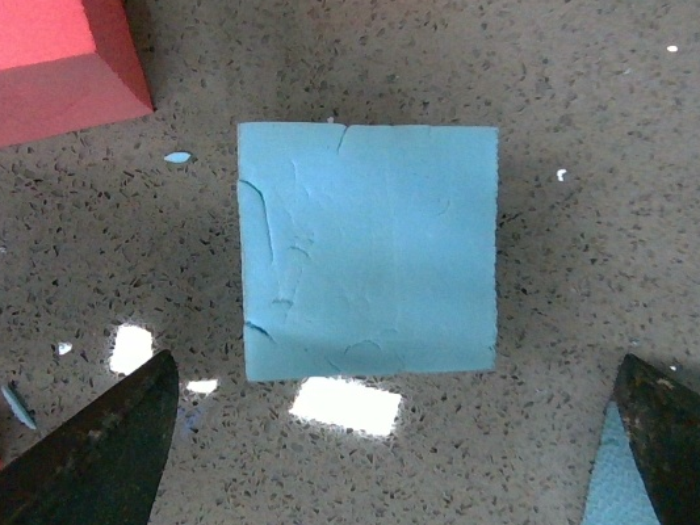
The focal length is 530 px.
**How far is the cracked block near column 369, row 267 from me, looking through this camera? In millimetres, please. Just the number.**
124

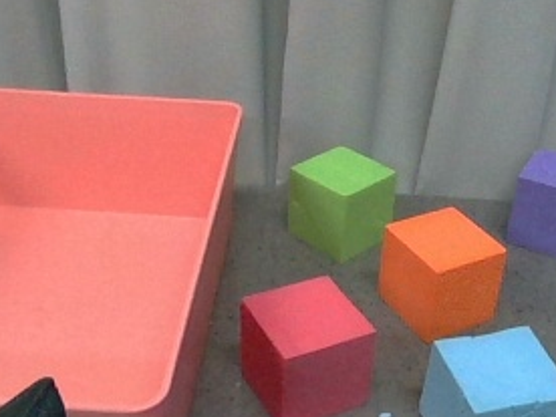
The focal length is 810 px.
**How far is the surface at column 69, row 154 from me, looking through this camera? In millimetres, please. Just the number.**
654

